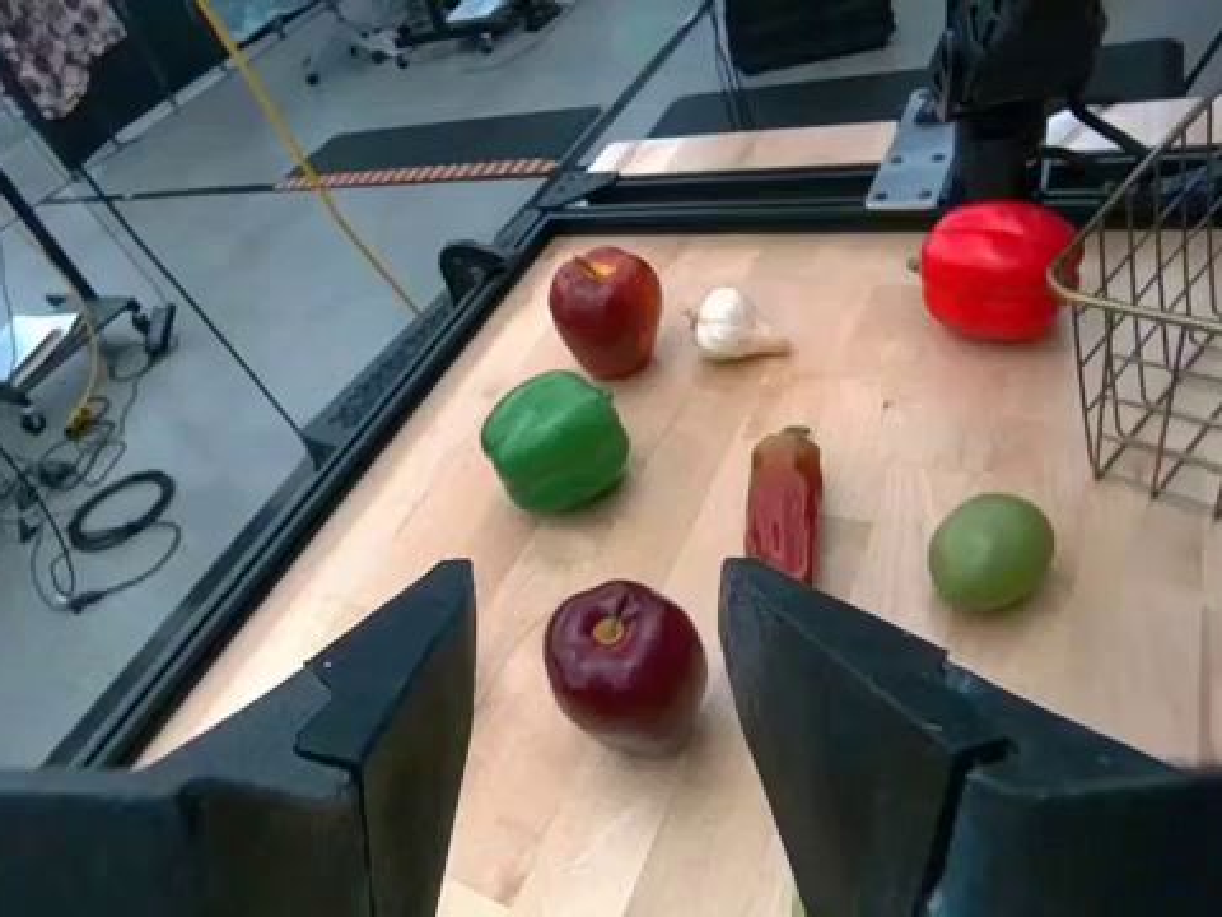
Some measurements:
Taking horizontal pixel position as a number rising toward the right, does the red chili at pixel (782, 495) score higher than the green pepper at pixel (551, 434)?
yes
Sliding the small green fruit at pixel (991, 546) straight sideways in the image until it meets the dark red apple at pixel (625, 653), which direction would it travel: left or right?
left
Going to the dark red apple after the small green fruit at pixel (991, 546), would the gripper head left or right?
left
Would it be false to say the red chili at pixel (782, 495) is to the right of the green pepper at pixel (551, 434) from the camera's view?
no
